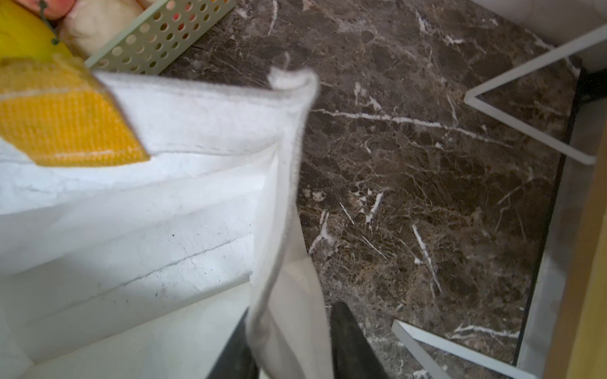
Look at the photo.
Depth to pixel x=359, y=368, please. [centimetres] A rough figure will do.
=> Roughly 6 centimetres
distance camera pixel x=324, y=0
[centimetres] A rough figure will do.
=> Roughly 30 centimetres
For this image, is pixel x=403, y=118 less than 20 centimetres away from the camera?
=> No
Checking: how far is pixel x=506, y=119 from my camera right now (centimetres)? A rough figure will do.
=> Roughly 33 centimetres
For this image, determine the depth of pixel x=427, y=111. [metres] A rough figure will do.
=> Roughly 0.32 metres
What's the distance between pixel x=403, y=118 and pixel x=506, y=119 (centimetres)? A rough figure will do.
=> Roughly 15 centimetres
